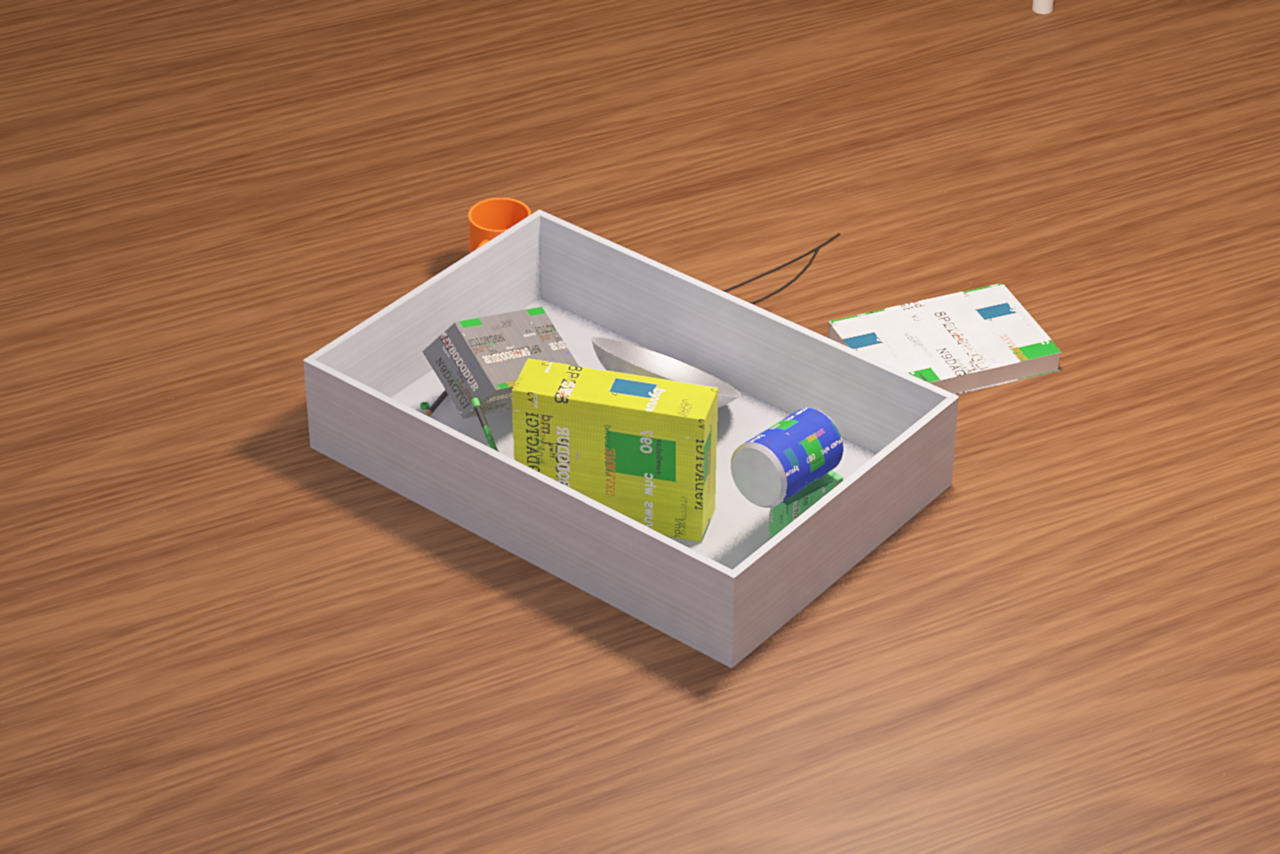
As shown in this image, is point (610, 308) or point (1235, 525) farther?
point (610, 308)

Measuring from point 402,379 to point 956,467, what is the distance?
644mm

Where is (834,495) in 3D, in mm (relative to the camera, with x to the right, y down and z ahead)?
(202, 71, 3126)

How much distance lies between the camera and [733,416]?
11.270ft

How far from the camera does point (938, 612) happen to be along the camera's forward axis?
10.368ft

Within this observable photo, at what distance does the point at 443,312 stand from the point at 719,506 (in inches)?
16.71

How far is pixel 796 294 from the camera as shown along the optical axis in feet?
11.95

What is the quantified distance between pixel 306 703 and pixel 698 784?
1.353 feet

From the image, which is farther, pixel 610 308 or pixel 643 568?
pixel 610 308

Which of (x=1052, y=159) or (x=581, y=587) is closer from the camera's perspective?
(x=581, y=587)

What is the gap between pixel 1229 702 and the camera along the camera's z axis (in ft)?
10.00

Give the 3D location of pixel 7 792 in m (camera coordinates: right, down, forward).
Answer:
(-0.618, 0.357, 2.938)

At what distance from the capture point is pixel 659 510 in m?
3.24

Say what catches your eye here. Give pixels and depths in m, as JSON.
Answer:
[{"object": "can", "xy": [787, 457], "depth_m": 3.136}, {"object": "book", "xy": [954, 340], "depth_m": 3.516}]

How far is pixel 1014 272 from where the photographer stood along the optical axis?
12.077 ft

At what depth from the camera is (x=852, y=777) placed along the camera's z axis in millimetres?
2957

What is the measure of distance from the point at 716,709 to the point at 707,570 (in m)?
0.14

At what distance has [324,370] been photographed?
10.842ft
